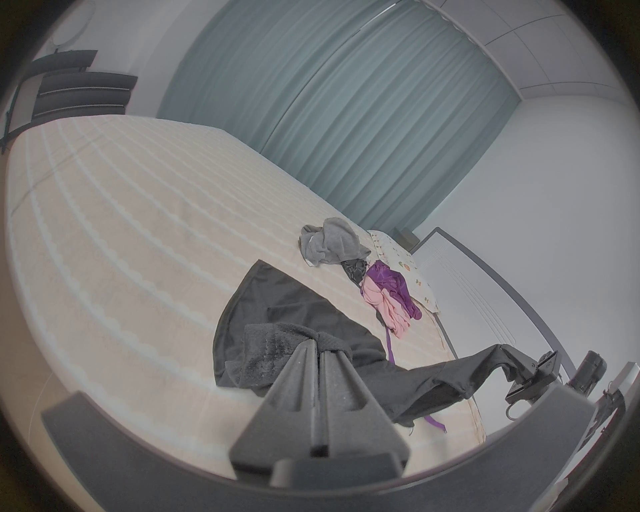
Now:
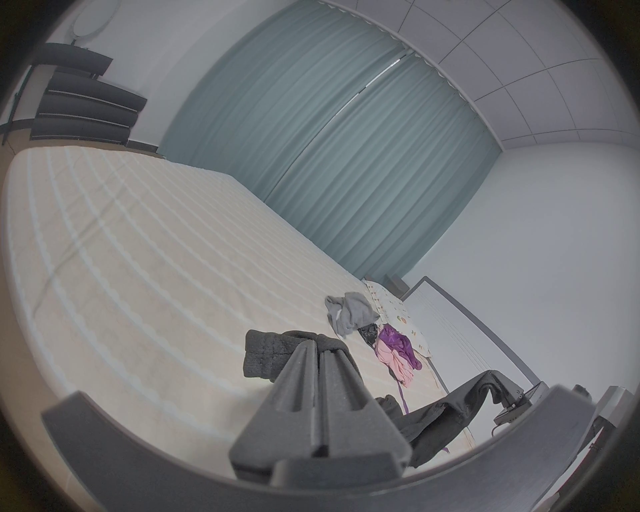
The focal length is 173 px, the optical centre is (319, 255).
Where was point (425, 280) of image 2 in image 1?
[437, 231]
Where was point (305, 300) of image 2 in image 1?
[272, 222]
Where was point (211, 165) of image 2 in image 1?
[206, 125]
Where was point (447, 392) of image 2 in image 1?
[454, 357]
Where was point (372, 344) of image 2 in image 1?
[358, 282]
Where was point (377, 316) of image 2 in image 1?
[367, 251]
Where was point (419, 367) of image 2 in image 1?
[418, 316]
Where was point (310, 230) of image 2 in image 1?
[309, 180]
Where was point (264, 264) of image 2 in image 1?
[230, 187]
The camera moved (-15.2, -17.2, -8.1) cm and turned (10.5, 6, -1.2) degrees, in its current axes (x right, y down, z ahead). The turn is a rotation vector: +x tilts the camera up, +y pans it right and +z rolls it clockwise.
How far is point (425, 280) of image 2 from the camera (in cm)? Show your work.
In image 1: (437, 231)
Lens distortion: too large to triangulate
Estimated depth ≈ 149.4 cm
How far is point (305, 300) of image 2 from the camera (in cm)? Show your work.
In image 1: (272, 222)
Lens distortion: small
With the camera's turn undone = (272, 222) rotated by (-10.5, -6, 1.2) degrees = (253, 252)
Shift in x = 253 − 305 = -52 px
Pixels from centre = 253 − 319 = -66 px
Depth = (focal length × move right − pixels from centre × move ahead) ÷ shift = (173 × (-15.2) − (-66) × (-8.1)) ÷ (-52) = (-2629.6 − 534.6) ÷ (-52) = -3164.2 ÷ (-52) = 60.8 cm
